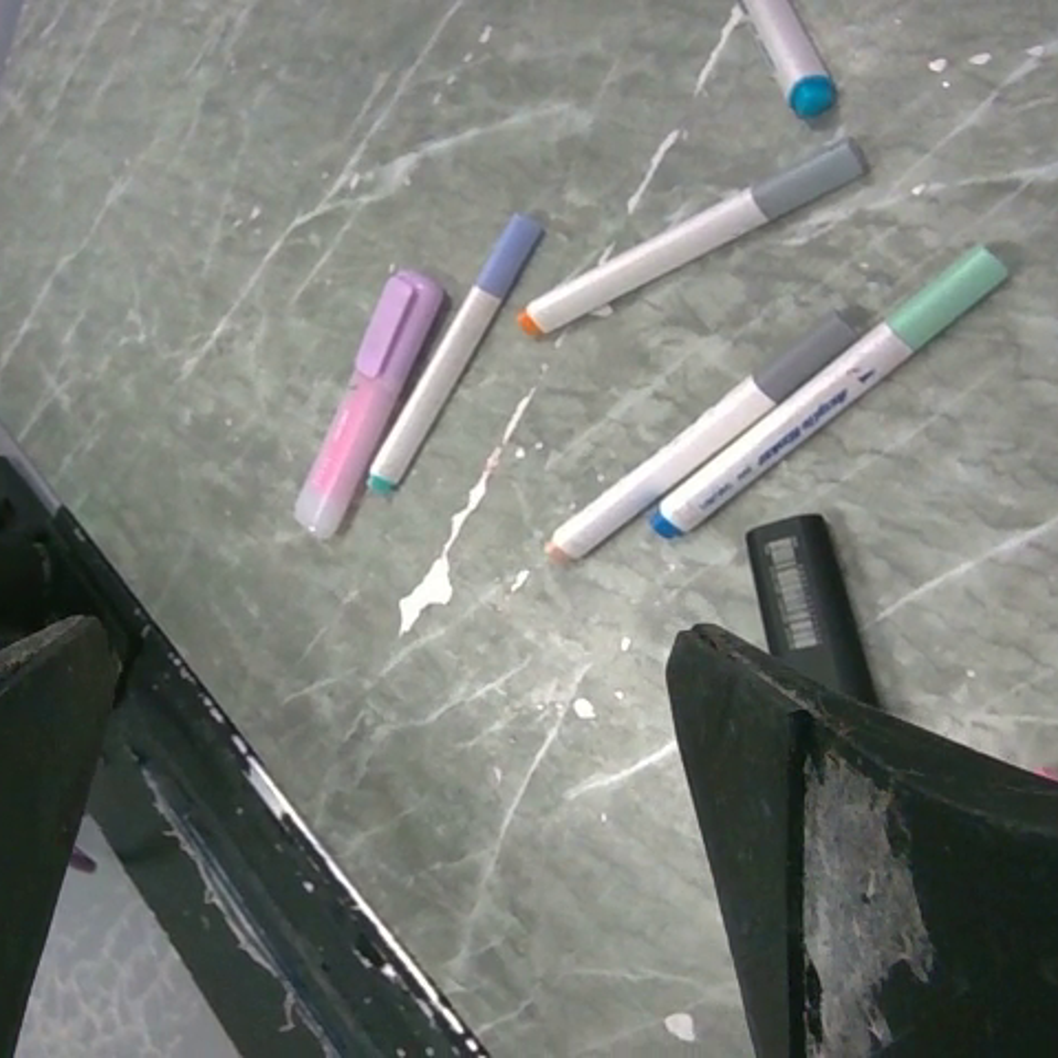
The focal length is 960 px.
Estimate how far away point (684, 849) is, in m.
0.313
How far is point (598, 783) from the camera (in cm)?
33.4
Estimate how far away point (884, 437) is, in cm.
27.8
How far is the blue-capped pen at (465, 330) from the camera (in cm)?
37.5
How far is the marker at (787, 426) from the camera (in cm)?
26.5
